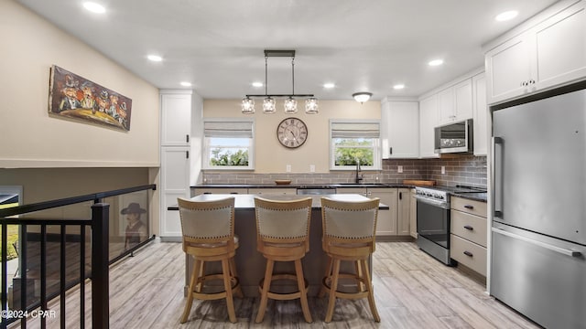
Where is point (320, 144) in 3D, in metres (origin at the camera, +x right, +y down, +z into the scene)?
(0.51, -0.36, 5.07)

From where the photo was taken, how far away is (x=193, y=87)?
14.1 ft

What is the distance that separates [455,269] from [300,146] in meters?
2.95

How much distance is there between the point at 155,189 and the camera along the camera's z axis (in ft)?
14.3

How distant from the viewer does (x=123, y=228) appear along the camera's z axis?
152 inches

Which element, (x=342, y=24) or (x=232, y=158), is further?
(x=232, y=158)

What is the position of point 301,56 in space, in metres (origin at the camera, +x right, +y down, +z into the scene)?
(0.09, -1.17, 3.00)

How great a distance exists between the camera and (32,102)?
7.04 ft

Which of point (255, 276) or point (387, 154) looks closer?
point (255, 276)

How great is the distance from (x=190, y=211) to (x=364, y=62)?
2483mm

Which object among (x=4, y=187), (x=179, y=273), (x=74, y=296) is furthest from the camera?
(x=4, y=187)

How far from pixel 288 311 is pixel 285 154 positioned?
3014mm

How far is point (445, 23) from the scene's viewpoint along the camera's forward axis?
234 centimetres

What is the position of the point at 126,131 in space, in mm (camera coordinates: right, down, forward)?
(-2100, -422, 3520)

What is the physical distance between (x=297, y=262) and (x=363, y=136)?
11.2 feet

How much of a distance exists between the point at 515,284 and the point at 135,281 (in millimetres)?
3629

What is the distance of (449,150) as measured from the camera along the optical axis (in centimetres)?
389

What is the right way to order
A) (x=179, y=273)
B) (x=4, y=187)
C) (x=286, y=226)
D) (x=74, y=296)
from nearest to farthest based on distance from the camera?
(x=286, y=226)
(x=74, y=296)
(x=179, y=273)
(x=4, y=187)

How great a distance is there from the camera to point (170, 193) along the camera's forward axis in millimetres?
4395

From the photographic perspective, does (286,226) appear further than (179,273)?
No

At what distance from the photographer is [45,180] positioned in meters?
4.32

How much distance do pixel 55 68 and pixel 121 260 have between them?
248 centimetres

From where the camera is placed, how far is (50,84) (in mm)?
2293
